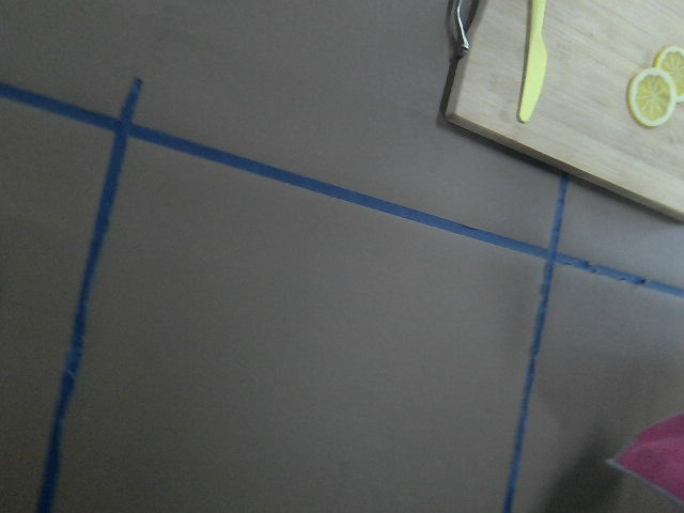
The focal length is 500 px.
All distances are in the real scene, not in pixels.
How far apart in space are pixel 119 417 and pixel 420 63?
0.383m

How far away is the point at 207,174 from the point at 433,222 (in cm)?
20.0

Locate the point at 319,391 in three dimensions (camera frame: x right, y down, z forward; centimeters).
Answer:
(-2.0, 11.1, 41.8)

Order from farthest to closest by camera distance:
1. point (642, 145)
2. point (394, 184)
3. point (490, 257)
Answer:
1. point (642, 145)
2. point (490, 257)
3. point (394, 184)

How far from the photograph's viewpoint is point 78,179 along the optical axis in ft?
1.177

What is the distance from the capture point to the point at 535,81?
462 millimetres

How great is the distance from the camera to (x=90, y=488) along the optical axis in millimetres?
364

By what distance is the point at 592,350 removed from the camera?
0.511 metres

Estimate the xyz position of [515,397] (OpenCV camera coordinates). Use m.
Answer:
(0.168, 0.133, 0.481)

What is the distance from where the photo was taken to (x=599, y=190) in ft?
1.674

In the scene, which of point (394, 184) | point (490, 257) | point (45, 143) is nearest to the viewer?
point (45, 143)

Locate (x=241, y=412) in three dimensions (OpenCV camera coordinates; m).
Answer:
(-0.081, 0.122, 0.398)

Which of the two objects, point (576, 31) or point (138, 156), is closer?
point (138, 156)

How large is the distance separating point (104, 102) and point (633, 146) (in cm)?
48.9

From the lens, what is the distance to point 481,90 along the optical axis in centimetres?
44.6

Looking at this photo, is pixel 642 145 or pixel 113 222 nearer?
pixel 113 222

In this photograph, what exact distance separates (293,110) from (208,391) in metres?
0.236

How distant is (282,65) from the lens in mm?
405

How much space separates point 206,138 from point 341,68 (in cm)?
12.9

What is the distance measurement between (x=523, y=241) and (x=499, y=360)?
117 millimetres

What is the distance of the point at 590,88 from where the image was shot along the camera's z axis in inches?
19.03

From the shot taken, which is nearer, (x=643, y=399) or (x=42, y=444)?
(x=42, y=444)

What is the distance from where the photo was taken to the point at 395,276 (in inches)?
17.29
